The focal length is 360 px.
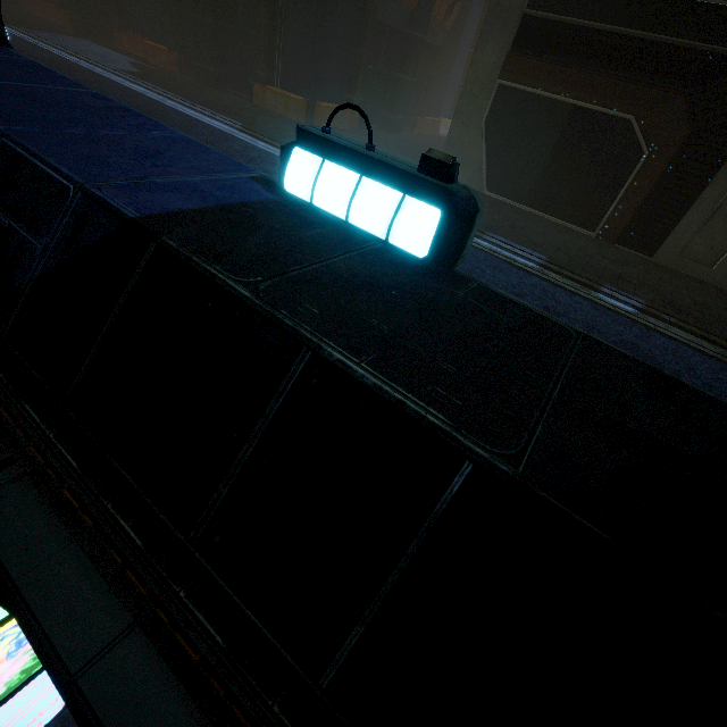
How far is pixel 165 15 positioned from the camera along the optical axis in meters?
18.3

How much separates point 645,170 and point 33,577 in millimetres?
15243

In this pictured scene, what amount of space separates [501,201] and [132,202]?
13903 millimetres

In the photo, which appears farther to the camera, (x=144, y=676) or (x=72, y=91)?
(x=72, y=91)

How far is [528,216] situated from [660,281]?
444 cm

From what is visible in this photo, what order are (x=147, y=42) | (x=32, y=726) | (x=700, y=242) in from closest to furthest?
1. (x=32, y=726)
2. (x=700, y=242)
3. (x=147, y=42)

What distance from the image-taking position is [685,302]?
9.03m

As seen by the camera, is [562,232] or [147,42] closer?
[562,232]

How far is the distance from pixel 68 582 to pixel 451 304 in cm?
296

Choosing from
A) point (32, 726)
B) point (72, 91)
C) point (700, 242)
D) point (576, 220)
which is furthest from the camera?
point (576, 220)

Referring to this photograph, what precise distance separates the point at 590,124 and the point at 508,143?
2426 millimetres

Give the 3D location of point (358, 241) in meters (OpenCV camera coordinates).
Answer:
(-0.03, -0.71, 2.11)

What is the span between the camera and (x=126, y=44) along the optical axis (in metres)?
21.0

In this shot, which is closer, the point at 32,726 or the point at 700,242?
the point at 32,726

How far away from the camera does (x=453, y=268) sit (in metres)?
2.12

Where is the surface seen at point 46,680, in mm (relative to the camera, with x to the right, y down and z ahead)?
(-4899, 4899, 5609)

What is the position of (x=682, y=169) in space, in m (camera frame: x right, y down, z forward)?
(9.10, -5.53, 10.38)

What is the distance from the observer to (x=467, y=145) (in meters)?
13.3

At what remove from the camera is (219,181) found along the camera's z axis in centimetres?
235

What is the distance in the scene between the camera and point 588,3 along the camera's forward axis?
1014 cm

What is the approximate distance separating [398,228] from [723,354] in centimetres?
869

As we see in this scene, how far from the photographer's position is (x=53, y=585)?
7.66 ft

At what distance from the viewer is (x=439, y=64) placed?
21.2 metres
